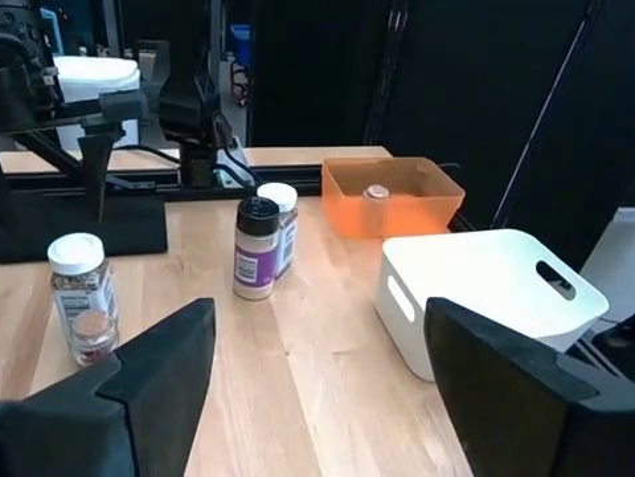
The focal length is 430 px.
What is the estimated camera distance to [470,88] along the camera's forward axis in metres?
1.340

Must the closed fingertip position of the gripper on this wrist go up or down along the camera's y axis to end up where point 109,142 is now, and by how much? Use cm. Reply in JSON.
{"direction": "up", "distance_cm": 9.1}

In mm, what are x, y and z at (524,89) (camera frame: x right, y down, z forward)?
(633, -458, 1374)

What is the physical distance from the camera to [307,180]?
704 mm

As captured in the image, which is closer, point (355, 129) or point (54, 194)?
point (54, 194)

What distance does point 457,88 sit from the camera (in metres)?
1.334

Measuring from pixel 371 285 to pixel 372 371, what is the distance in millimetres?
130

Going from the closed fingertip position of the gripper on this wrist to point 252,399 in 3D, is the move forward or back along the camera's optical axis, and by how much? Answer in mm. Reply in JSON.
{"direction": "forward", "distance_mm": 271}

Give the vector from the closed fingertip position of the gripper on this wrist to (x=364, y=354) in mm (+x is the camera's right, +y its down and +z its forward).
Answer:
(46, 100, 335)

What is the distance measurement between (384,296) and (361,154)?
0.456 metres

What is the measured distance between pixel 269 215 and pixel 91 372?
1.219 ft

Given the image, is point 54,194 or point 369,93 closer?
point 54,194

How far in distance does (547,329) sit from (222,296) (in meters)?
0.335

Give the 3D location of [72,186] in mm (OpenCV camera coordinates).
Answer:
(-356, -76, 592)

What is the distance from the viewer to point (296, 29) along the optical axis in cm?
124.5

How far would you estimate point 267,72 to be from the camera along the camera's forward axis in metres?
1.317

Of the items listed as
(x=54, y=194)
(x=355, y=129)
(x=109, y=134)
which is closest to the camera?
(x=109, y=134)

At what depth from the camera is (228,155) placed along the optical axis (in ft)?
2.008

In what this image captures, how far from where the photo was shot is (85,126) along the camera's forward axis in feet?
1.032

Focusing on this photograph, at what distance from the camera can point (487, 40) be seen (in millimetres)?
1263

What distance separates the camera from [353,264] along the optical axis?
56.5 cm

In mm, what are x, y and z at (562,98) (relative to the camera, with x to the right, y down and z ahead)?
(770, -440, 1418)

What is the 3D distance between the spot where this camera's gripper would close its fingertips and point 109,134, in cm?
26.8

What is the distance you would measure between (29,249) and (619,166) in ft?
6.149

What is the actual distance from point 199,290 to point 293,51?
1009 millimetres

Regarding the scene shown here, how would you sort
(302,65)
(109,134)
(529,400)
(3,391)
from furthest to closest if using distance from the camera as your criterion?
(302,65), (3,391), (109,134), (529,400)

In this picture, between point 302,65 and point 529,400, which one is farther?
point 302,65
